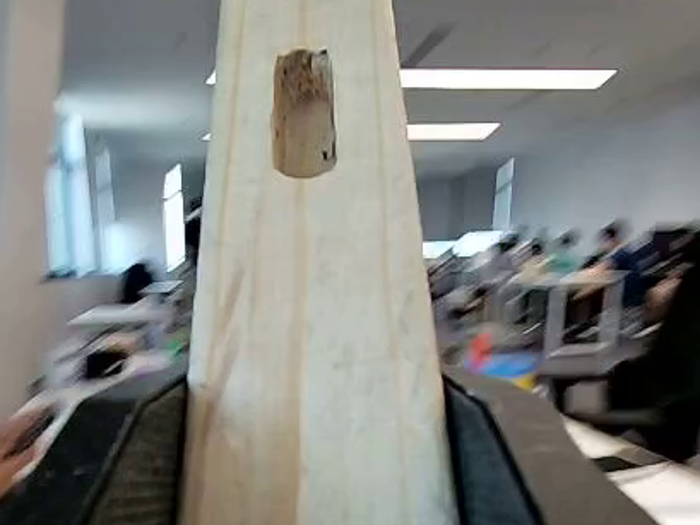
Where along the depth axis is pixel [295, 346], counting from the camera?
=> 0.083 m
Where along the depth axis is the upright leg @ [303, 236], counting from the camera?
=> 0.094 m
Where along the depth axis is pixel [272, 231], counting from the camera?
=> 0.094 m
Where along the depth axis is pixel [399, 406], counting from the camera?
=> 0.077 m
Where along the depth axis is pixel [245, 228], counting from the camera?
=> 0.095 m
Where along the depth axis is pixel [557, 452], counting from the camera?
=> 0.061 m
